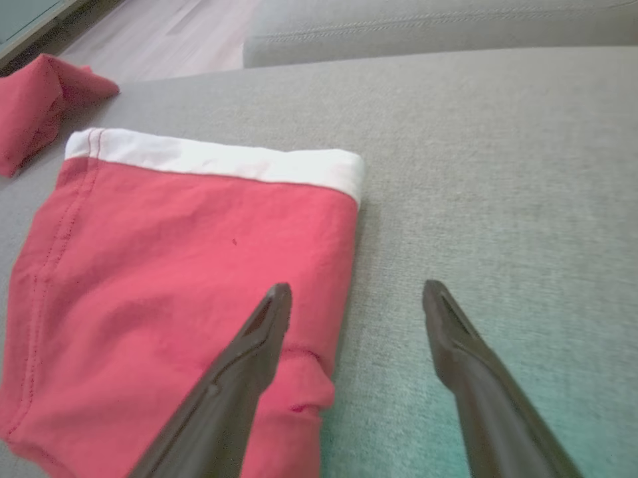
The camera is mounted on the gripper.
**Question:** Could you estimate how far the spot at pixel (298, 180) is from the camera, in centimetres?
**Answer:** 15.9 centimetres from the camera.

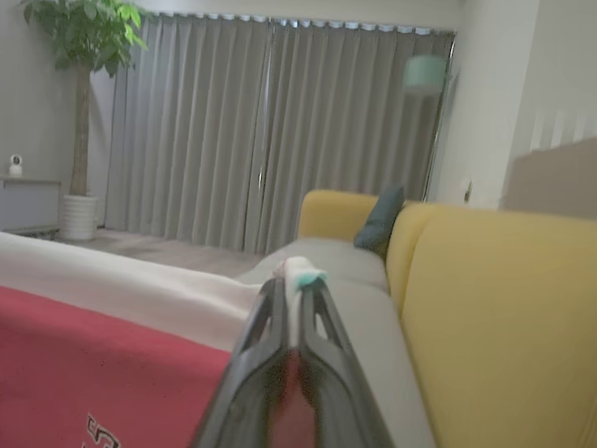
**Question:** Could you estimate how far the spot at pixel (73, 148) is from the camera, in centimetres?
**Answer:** 340.4 centimetres from the camera.

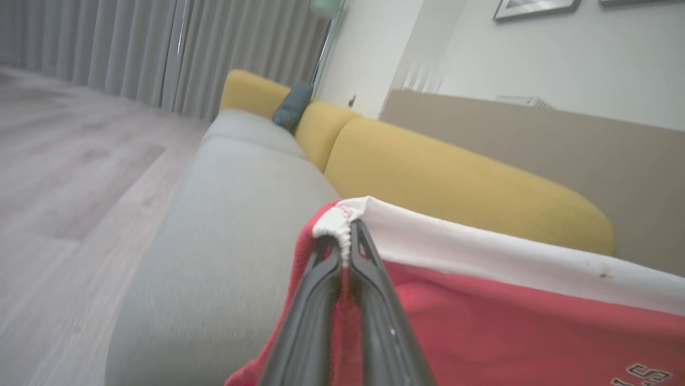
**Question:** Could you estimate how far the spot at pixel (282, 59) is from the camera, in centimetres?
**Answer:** 316.3 centimetres from the camera.

